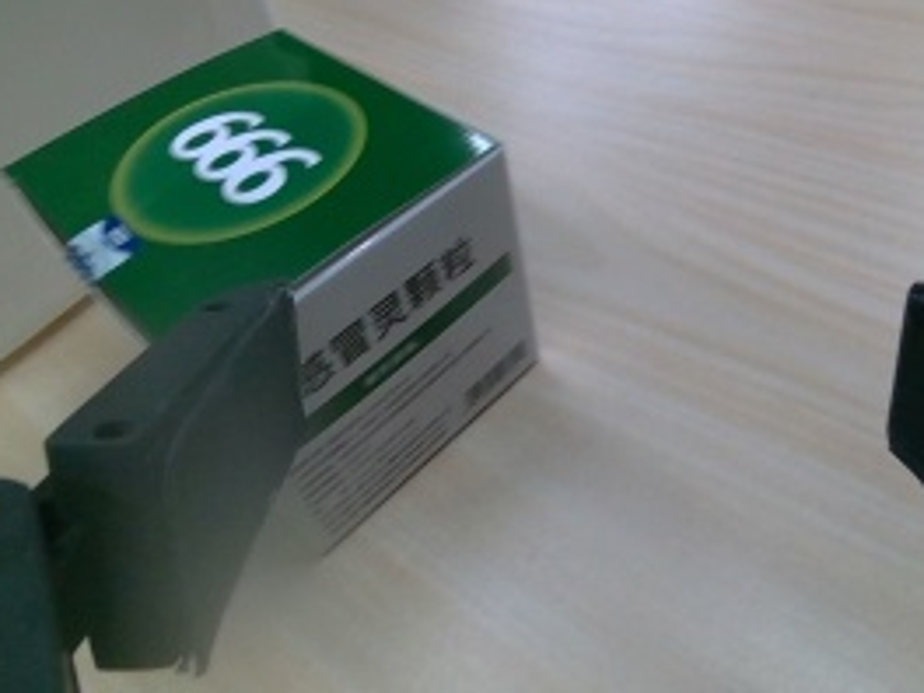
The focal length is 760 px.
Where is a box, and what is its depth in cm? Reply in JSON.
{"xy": [267, 173], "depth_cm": 15.3}
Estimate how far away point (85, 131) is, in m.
0.17
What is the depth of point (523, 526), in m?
0.17
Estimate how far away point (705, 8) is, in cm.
31.6
